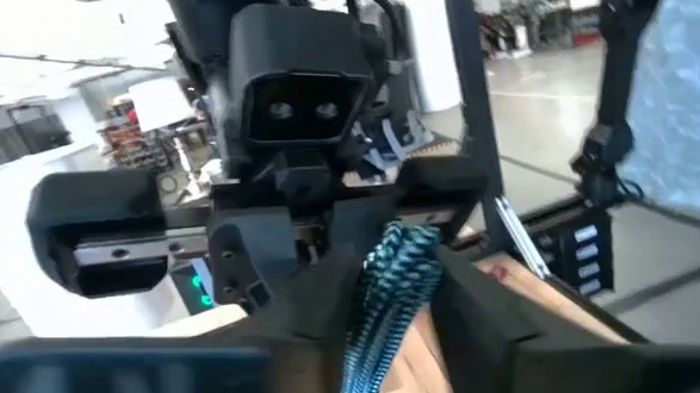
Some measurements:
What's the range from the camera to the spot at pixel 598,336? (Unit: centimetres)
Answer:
Roughly 6.1cm.
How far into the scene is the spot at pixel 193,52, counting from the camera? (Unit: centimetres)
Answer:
Roughly 19.4cm.
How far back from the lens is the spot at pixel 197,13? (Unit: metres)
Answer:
Roughly 0.176m.
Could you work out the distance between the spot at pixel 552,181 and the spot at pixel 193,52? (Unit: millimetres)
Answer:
Roughly 3188mm.
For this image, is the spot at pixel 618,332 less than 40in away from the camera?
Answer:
Yes.
